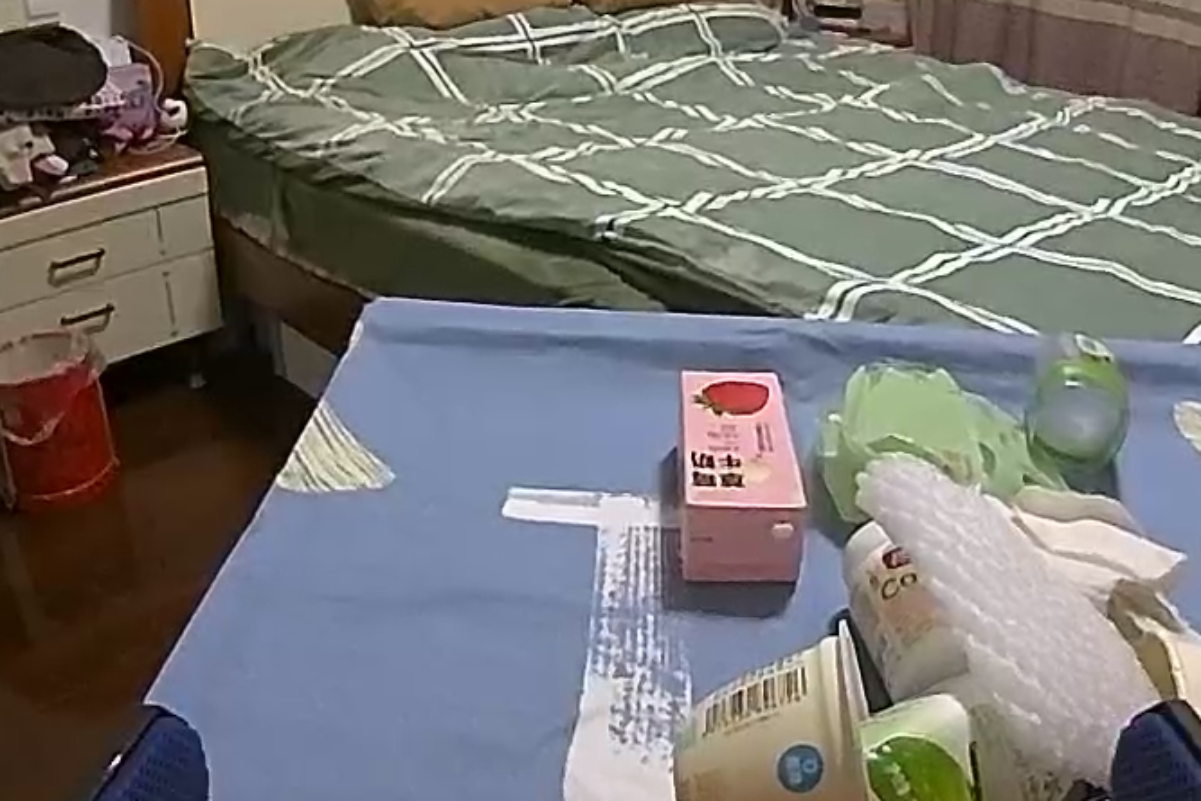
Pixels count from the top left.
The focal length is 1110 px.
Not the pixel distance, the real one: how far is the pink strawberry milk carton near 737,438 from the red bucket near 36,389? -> Approximately 5.2 ft
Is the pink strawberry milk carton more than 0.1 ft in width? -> Yes
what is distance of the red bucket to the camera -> Approximately 5.5 ft
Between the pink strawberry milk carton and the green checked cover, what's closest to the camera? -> The pink strawberry milk carton
